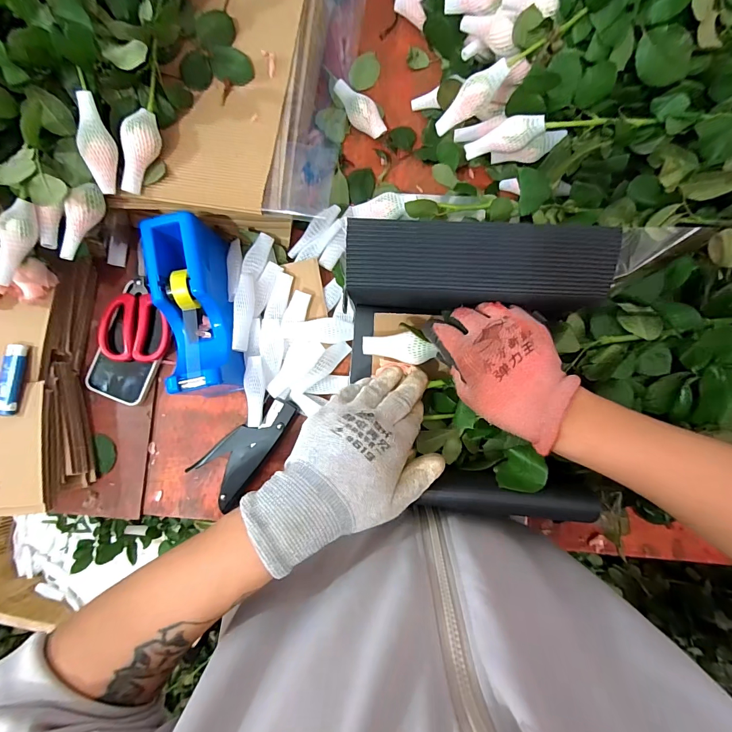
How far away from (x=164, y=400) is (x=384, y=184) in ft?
1.346

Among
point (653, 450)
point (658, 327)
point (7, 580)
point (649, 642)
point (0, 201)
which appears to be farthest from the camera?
point (7, 580)

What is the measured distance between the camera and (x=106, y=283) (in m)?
0.493

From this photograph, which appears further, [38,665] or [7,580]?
[7,580]

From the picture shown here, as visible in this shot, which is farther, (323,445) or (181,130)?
(181,130)

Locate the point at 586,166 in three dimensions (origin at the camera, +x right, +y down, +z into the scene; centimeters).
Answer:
(24.5, -22.1, 40.0)

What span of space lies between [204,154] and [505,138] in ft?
1.080

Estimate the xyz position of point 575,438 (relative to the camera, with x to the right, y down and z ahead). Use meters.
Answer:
(0.151, 0.052, 0.259)

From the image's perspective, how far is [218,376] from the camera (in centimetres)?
37.7

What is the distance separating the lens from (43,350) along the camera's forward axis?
0.435 m

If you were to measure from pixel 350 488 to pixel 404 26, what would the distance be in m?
0.620

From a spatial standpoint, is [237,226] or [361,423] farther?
[237,226]

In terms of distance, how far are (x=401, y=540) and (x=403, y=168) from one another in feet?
1.493

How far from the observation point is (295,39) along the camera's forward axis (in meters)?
0.405

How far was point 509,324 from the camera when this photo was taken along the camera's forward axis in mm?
282

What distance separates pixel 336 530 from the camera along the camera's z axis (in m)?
0.240

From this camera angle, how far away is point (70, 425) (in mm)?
451

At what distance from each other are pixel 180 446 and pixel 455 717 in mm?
423

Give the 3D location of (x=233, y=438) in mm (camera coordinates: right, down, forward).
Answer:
(-165, 90, 448)

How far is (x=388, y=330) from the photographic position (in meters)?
0.371

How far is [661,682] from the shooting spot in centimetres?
17.8

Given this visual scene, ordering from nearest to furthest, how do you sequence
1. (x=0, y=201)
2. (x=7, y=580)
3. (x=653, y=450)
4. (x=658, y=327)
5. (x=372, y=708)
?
(x=372, y=708), (x=653, y=450), (x=658, y=327), (x=0, y=201), (x=7, y=580)

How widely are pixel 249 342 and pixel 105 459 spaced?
0.818ft
